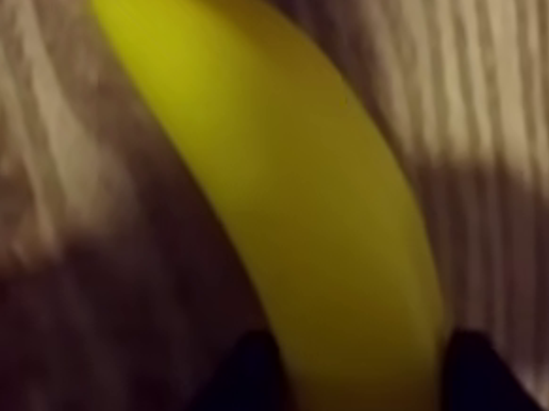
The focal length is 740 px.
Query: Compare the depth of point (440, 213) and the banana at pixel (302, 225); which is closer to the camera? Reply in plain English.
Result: Between point (440, 213) and the banana at pixel (302, 225), the one closer to the camera is the banana at pixel (302, 225).
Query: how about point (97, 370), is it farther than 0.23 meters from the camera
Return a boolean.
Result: false
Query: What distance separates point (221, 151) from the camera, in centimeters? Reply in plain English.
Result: Looking through the camera, point (221, 151) is about 11.7 centimeters away.
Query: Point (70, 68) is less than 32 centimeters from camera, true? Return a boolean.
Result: true
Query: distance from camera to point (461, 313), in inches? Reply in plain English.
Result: In camera coordinates, point (461, 313) has a depth of 5.6 inches.
